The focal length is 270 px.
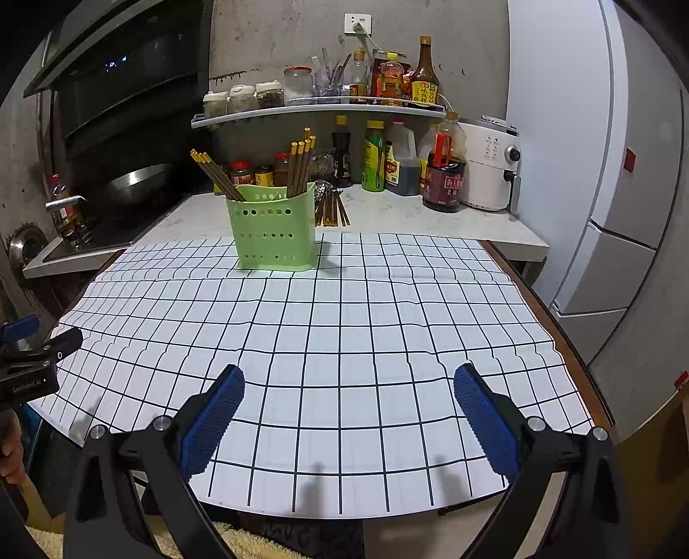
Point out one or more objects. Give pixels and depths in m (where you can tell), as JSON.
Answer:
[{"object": "shelf", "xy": [319, 110], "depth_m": 0.626}, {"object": "white appliance", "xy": [491, 164], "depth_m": 0.639}, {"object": "fridge", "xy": [612, 172]}]

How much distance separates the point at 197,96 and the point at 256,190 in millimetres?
629

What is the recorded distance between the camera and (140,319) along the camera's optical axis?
333 millimetres

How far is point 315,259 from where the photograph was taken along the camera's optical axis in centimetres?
47.4

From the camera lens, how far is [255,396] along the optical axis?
25.7 cm

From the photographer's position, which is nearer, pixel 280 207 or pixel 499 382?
pixel 499 382

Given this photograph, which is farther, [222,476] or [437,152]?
[437,152]

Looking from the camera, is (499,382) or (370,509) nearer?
(370,509)

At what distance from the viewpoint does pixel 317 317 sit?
14.07 inches

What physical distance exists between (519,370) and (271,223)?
0.42 m

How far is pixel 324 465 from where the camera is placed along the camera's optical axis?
203 mm

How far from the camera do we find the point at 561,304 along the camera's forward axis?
56.7 cm

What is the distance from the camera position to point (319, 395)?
263mm

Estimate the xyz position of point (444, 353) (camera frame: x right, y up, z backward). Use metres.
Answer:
(0.119, -0.074, -0.306)

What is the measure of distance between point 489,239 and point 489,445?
62.5 cm

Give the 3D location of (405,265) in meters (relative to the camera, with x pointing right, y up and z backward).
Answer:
(0.100, 0.050, -0.458)

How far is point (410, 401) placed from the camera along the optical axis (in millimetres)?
254

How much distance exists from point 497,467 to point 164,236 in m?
0.79
